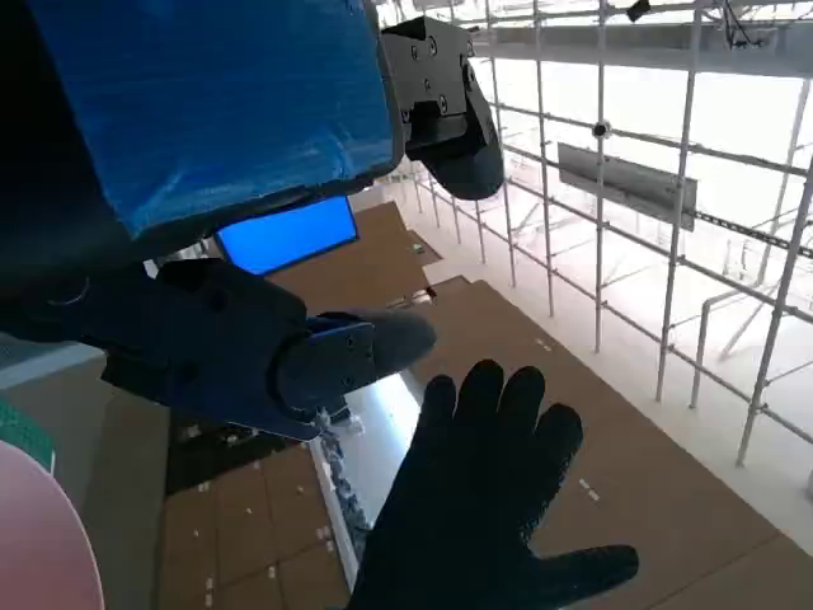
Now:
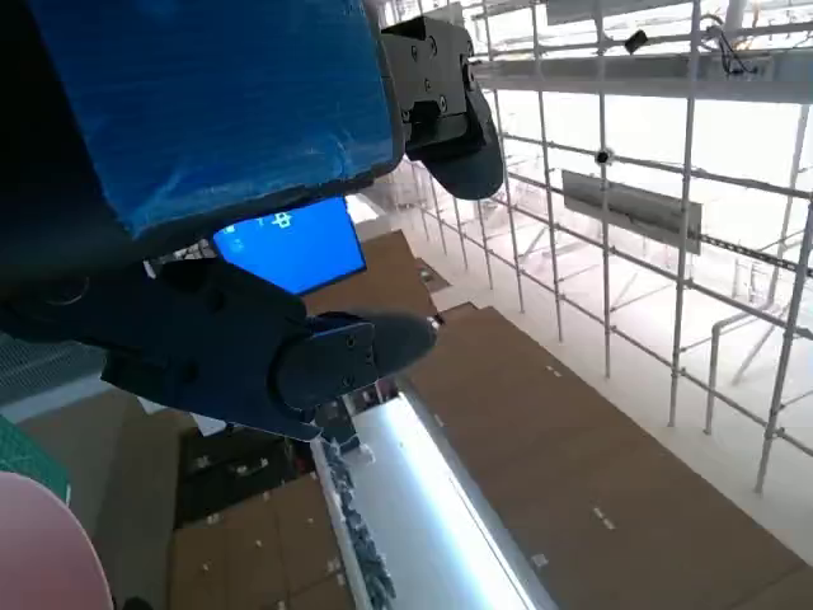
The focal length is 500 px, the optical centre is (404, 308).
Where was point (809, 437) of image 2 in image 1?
[791, 413]
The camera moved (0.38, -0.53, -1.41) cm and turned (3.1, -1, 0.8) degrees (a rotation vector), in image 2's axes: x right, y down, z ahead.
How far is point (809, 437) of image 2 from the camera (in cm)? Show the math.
Same point in image 1: (791, 413)
Lens distortion: small
Without the rotation = (791, 413) rotated by (-3.1, 1, -0.8) degrees = (812, 438)
Parallax in x = 812 − 809 = 3 px, too small to triangulate
Depth by eye ≈ 255.8 cm
